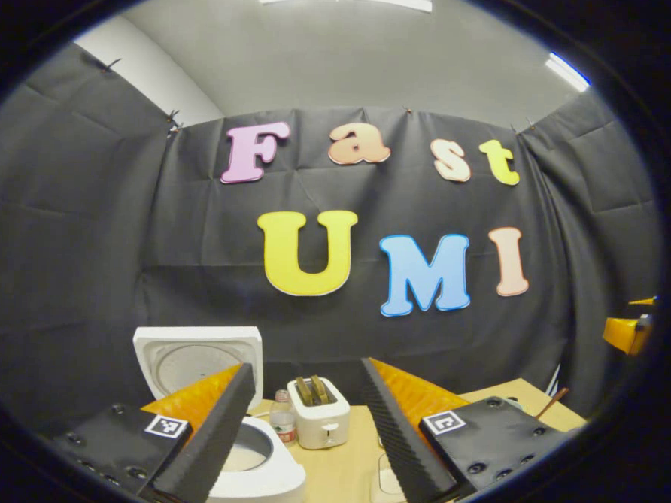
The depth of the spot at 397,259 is 86 centimetres.
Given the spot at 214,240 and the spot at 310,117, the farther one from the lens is the spot at 310,117.
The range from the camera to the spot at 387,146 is 95 centimetres.
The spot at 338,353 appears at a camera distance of 81 centimetres.
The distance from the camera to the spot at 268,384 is 76 centimetres.
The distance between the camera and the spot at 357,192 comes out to 91 centimetres.
